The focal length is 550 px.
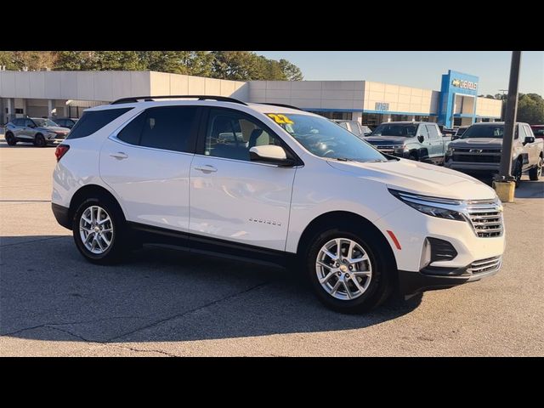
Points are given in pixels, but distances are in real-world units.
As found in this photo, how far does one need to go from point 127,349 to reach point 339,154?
2877mm

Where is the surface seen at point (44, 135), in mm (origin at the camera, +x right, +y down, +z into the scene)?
(-12560, -3780, 30312)

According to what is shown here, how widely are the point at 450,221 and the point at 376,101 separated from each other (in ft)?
183

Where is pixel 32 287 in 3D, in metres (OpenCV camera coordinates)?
(-2.47, 0.87, 5.68)

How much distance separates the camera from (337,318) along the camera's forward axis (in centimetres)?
503

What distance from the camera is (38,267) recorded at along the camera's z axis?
6.44 m

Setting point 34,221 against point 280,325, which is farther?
point 34,221

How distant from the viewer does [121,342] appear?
4.32 metres

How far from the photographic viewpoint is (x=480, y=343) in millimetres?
4516

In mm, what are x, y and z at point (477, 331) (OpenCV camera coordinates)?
(1794, 1118, 4797)

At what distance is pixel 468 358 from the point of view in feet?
13.8

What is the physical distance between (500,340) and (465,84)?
72.8 metres

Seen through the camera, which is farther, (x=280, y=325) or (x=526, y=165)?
(x=526, y=165)

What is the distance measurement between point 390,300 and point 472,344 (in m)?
1.20

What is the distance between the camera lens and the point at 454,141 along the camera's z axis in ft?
54.7

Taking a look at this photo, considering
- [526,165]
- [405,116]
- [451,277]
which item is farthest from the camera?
[405,116]

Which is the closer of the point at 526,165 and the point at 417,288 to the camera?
the point at 417,288

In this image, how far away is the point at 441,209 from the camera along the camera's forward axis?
188 inches

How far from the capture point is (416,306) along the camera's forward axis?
5.45 metres

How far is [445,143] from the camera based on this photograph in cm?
2006

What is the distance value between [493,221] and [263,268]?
9.17 feet

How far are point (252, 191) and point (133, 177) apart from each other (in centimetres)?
161

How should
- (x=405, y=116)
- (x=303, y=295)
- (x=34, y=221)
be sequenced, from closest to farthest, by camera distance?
(x=303, y=295) < (x=34, y=221) < (x=405, y=116)
